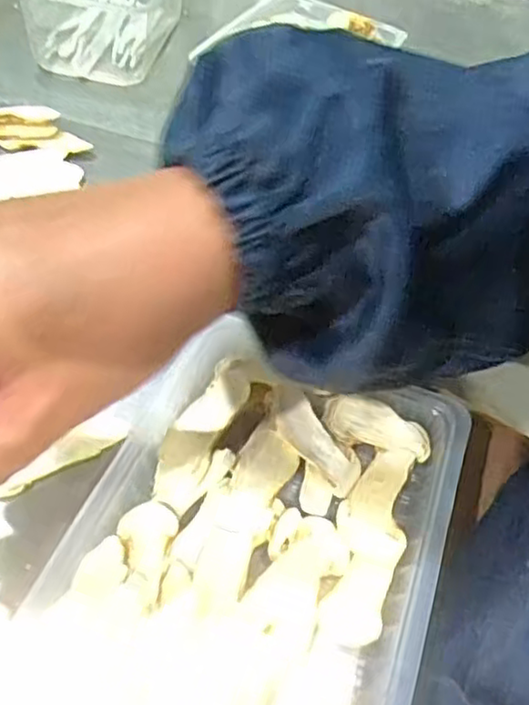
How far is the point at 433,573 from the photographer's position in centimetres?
27.8

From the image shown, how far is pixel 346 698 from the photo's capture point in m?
0.263

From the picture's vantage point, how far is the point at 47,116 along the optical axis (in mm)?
458

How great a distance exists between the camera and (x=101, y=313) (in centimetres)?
19.0

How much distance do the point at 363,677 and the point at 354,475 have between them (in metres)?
0.088

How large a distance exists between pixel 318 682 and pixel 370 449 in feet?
0.356

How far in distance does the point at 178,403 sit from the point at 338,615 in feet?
0.396

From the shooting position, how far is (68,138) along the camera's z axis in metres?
0.457

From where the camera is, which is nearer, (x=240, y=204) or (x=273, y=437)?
(x=240, y=204)

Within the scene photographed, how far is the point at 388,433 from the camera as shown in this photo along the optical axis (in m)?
0.334

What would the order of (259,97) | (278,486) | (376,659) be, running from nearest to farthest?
(259,97)
(376,659)
(278,486)

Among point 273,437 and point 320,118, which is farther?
point 273,437

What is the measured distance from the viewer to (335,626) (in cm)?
27.8

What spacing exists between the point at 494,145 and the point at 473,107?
18 millimetres

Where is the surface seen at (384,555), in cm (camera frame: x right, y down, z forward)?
(5.2, 8.8, 29.3)

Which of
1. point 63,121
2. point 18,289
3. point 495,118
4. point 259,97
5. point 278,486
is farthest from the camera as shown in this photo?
point 63,121

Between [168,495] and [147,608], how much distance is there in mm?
51

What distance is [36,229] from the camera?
19.5cm

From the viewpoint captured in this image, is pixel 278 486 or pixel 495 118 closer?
pixel 495 118

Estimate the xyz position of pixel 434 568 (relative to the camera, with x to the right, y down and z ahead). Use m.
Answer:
(0.071, 0.090, 0.279)

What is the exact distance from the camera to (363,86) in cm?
21.8

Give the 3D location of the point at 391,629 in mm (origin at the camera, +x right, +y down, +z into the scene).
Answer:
(52, 112, 273)

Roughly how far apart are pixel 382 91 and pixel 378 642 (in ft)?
0.696
